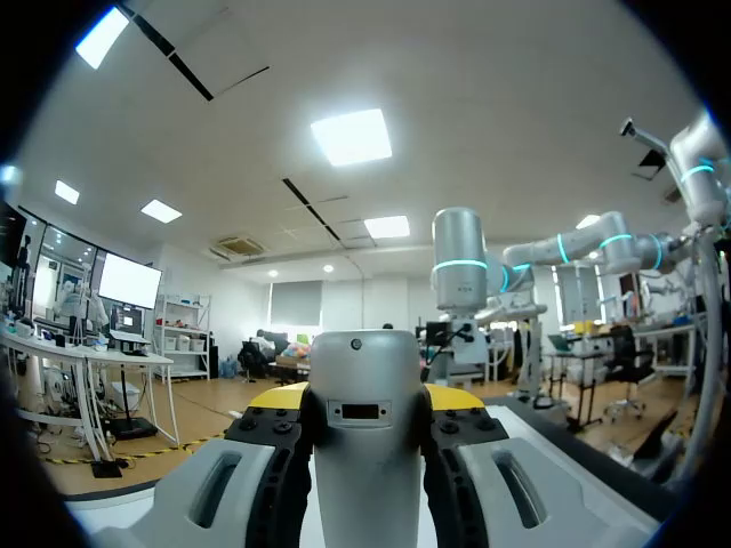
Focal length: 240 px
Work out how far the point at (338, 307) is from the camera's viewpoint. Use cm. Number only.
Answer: 518.9
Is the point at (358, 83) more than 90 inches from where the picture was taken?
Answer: no
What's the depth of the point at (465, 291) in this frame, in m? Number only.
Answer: 0.379
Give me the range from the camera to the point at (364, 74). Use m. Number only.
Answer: 1.229
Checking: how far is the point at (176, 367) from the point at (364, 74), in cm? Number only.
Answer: 510.1
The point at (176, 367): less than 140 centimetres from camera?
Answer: no
